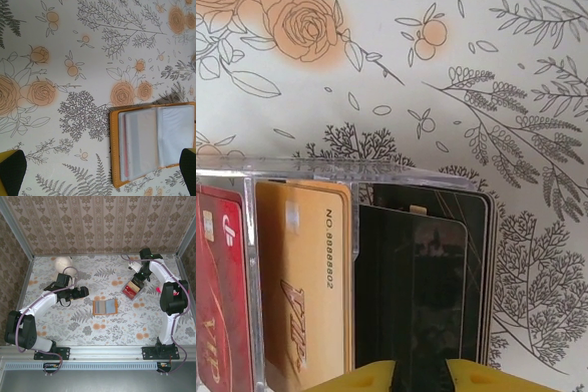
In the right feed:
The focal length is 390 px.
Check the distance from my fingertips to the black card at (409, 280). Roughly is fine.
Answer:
Looks like 3 centimeters.
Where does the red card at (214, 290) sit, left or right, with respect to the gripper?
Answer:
Left, that's it.
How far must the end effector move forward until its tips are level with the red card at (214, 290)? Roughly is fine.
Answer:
5 centimeters or so.
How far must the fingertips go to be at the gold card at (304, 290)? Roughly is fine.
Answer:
I estimate 6 centimeters.
